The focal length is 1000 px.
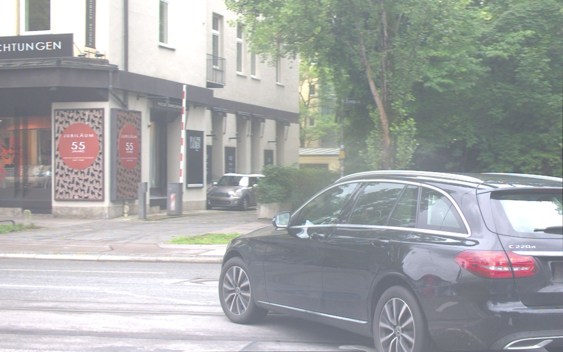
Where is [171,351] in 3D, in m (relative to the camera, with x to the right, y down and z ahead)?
(-0.91, 1.48, 8.39)

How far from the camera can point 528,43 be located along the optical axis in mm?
25759

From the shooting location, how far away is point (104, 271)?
52.2 ft

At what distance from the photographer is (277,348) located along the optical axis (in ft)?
27.9

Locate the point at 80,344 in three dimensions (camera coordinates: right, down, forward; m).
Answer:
(-1.73, 1.49, 8.76)

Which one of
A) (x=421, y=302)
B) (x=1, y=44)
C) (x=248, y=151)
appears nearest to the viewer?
(x=421, y=302)

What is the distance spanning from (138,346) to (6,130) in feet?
106

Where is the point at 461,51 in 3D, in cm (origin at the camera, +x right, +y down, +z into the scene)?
(466, -307, 2572)

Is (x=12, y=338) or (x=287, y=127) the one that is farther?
(x=287, y=127)

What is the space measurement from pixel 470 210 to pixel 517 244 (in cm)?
53

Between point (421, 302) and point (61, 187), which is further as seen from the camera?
point (61, 187)

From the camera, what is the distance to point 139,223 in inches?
1105

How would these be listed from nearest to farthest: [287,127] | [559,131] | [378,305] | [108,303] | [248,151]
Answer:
[378,305] → [108,303] → [559,131] → [248,151] → [287,127]

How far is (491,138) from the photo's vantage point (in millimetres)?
26229

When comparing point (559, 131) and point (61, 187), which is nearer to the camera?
point (559, 131)

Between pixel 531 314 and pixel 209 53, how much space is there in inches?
1228

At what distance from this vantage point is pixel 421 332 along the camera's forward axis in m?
7.04

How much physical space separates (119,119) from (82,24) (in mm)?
3140

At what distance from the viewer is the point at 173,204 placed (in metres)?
33.9

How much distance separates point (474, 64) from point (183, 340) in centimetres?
1741

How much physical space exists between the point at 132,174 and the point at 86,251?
10961 millimetres

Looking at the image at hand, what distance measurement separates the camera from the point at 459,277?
21.2ft

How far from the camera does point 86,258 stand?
1932 cm
